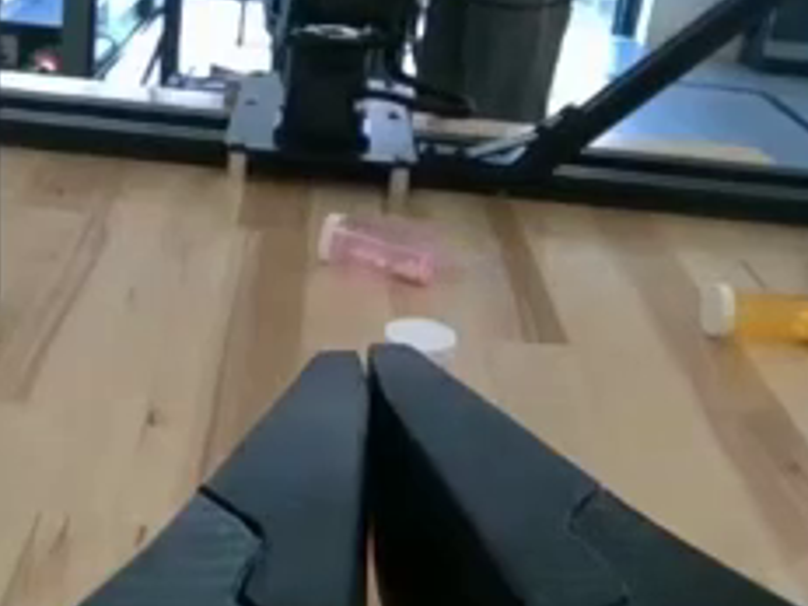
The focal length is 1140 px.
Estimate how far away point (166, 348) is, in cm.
51.8
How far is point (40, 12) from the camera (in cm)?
269.9
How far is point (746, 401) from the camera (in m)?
0.519
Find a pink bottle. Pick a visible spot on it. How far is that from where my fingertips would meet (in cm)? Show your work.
Where the fingertips would meet: pixel (361, 398), depth ~ 11.0 cm
Pink bottle: pixel (365, 243), depth ~ 65.0 cm
Ahead = object depth - fingertip depth = 65.0 - 11.0 = 54.0 cm
Right of the fingertips ~ 5.2 cm
Down from the fingertips ~ 0.6 cm
Distance = sqrt(ahead**2 + right**2 + down**2) = sqrt(54.0**2 + 5.2**2 + 0.6**2) = 54.3 cm
